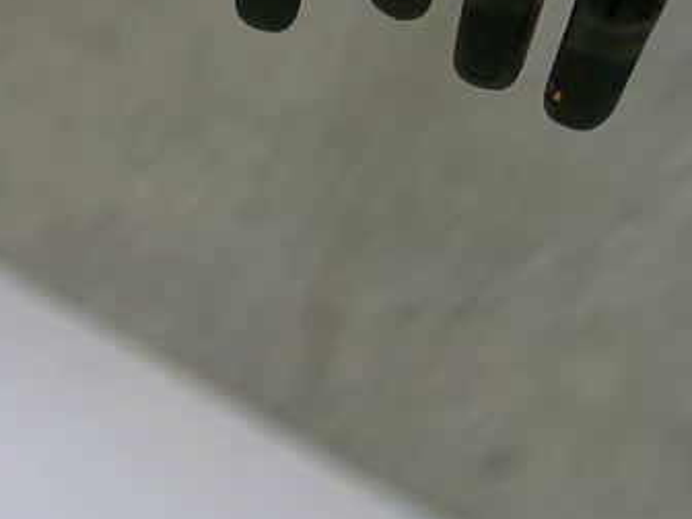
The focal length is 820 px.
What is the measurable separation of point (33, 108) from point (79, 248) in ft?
0.49

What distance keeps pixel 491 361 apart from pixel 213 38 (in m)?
0.37

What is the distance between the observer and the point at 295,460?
2.161ft

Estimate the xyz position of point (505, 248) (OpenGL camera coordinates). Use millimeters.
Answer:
(122, 8, -654)

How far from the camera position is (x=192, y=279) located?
2.437 feet

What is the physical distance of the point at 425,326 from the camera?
67.5 cm

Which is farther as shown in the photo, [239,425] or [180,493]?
[239,425]

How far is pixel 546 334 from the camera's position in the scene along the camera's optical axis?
645 mm

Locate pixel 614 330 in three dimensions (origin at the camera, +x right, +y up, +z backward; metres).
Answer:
(0.197, -0.054, -0.630)

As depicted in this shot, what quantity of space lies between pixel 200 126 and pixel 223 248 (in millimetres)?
113

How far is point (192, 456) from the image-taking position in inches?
23.54

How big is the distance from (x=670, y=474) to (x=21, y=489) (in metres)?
0.46

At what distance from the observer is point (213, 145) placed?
733mm

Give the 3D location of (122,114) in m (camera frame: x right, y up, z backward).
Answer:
(-0.213, 0.138, -0.762)

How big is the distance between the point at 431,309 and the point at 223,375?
201mm

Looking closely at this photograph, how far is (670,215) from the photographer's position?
2.024 feet

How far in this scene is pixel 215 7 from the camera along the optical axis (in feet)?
2.39

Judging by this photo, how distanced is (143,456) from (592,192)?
38.4cm

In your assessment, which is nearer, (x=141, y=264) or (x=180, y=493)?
(x=180, y=493)

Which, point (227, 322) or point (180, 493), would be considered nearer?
point (180, 493)

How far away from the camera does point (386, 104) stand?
0.68 meters
